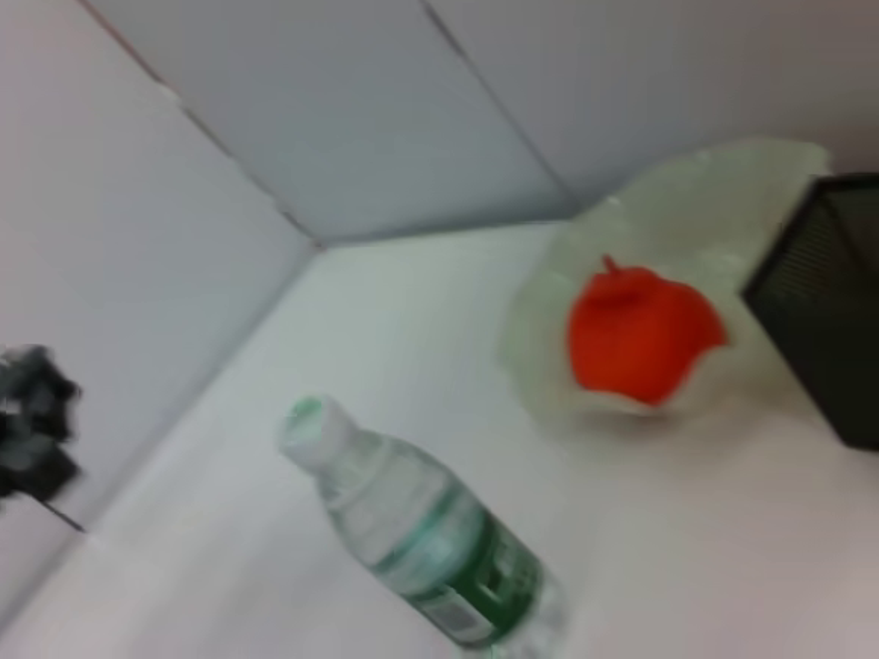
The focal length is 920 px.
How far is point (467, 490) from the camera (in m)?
0.44
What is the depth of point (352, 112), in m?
0.85
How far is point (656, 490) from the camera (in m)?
0.49
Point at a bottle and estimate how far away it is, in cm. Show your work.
Pixel: (405, 515)
Edge pixels: (380, 580), (464, 487)
Size in the image = √((464 - 380)² + (580 - 487)²) = 125 px
Physical size ≈ 5.8 cm
Depth = focal length · physical size / size in the image = 920 · 5.8 / 125 = 42.7 cm
